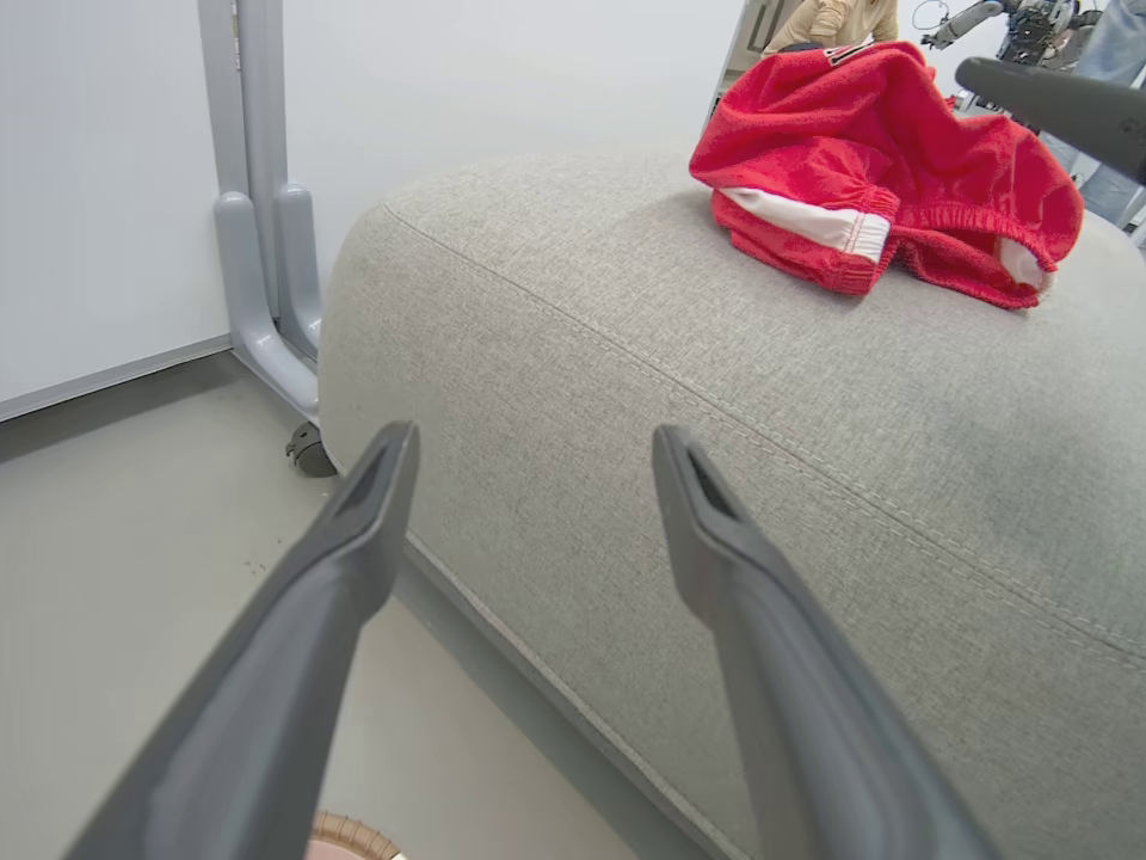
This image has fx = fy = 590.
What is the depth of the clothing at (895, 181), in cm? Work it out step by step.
Actual size ≈ 21.5 cm
Opposite edges: (724, 96), (1057, 262)
Size in the image = sqrt((1057 - 724)^2 + (262 - 96)^2) = 372 px
Distance = focal length * actual size / size in the image = 590 * 21.5 / 372 = 34.1 cm
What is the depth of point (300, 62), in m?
0.566
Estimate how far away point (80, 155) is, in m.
0.471
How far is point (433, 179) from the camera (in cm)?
41.9
